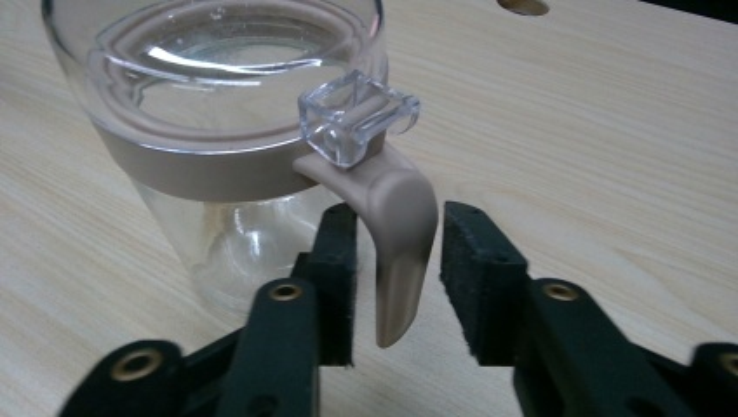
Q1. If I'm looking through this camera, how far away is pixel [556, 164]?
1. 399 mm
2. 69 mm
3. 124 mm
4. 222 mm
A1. 4

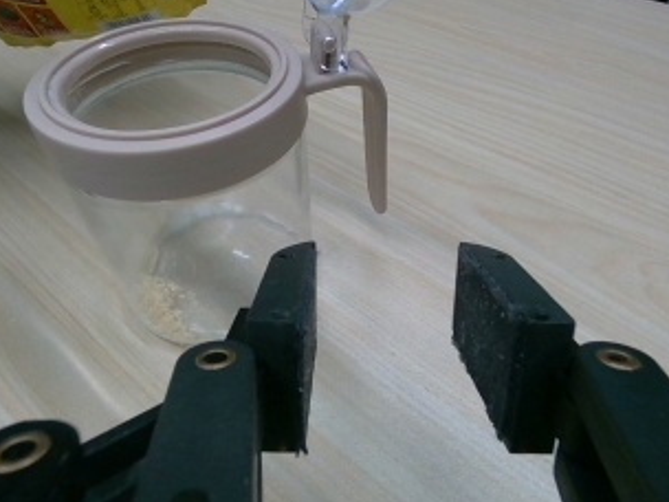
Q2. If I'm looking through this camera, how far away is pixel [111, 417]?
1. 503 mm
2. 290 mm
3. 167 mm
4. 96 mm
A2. 3

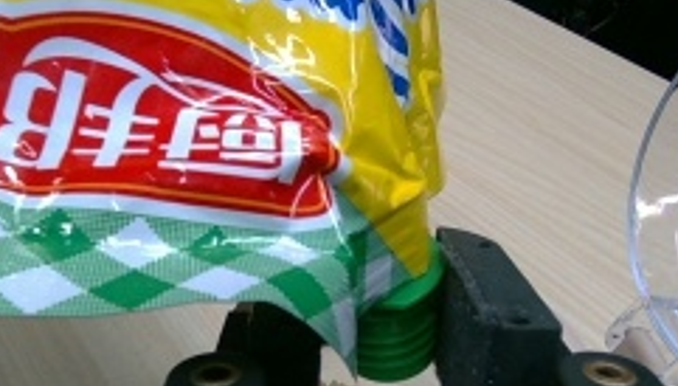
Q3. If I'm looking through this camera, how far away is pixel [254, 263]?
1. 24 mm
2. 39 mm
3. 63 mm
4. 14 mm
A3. 3

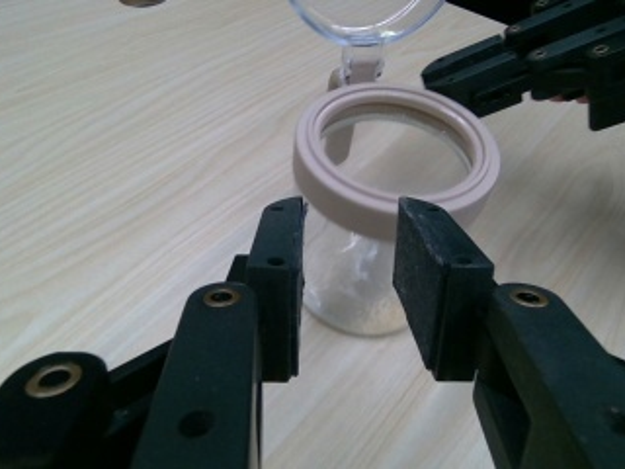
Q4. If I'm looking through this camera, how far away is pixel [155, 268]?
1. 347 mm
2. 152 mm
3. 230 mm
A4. 3

